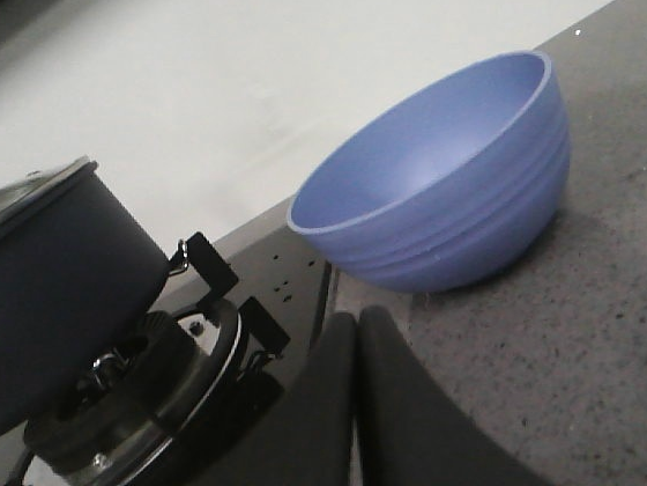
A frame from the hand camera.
Prompt: how much do we shift the wrist sideways to center the fingers on the pot at [57, 289]
Tell me briefly.
Response: My estimate is 6.0 inches to the left.

Prompt: How far is it, along the gripper's heading, from the fingertips to the pot at [57, 289]? Tell me briefly.
Response: The pot at [57, 289] is 6.2 inches ahead.

